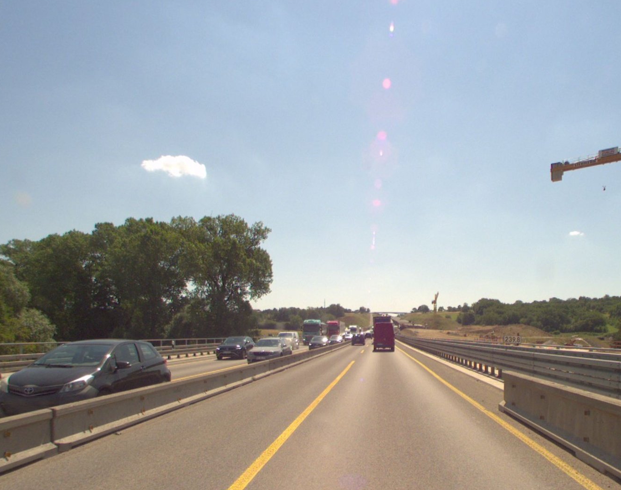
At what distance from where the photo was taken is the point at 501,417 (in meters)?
7.51

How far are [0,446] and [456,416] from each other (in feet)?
22.2

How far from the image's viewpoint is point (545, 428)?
5955 mm

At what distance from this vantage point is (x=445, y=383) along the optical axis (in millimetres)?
13261

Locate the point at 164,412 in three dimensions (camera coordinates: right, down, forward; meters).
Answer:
(-2.88, 3.30, 8.94)

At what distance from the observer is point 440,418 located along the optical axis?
747cm

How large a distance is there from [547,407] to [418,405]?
3.40m

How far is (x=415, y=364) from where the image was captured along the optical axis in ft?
71.5

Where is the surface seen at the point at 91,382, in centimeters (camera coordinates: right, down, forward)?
(-399, 252, 854)

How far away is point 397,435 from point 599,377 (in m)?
4.01

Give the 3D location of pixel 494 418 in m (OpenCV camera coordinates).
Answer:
(3.35, 3.06, 7.46)

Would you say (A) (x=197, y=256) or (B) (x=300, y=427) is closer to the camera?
(B) (x=300, y=427)

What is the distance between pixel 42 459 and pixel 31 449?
0.59 feet

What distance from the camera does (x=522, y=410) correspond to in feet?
23.5

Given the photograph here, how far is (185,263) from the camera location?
248 ft

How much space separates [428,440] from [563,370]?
14.4 ft

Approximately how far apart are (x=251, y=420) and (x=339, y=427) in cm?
175

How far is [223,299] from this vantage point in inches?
3026

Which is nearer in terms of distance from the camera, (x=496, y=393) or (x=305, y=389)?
(x=496, y=393)

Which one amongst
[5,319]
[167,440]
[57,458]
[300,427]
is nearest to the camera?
[57,458]

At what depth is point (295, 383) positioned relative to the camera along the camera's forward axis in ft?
47.1

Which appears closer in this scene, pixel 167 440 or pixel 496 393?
pixel 167 440

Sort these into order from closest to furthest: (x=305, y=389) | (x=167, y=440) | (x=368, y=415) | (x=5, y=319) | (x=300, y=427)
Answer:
(x=167, y=440) < (x=300, y=427) < (x=368, y=415) < (x=305, y=389) < (x=5, y=319)
